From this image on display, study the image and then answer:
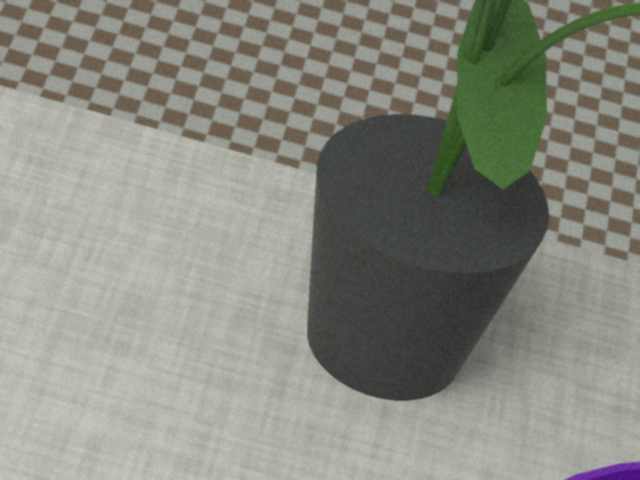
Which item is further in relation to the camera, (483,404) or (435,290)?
(483,404)

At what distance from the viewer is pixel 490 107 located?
30.58 inches

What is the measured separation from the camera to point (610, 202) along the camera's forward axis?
240.7 cm

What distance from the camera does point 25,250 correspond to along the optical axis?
2.837 feet

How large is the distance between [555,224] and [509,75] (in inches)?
62.89

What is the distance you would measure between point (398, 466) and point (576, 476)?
103 millimetres

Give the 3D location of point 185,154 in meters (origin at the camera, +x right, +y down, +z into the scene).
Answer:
(-0.052, -0.033, 0.925)

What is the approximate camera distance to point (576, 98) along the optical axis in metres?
2.529

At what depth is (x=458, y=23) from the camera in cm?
258.6

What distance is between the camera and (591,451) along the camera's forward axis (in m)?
0.850

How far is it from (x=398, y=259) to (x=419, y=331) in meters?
0.037

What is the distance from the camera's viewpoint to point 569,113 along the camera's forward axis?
2506 millimetres

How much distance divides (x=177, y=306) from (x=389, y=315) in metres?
0.090

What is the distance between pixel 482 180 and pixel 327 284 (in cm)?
6.6

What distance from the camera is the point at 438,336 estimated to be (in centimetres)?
81.9

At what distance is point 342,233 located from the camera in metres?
0.800

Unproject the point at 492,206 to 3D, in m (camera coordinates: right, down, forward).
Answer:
(0.060, -0.012, 0.821)

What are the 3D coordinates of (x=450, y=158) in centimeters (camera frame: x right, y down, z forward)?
(4.4, -2.8, 80.7)

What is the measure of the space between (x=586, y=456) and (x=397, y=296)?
0.330ft

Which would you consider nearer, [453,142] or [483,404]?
[453,142]
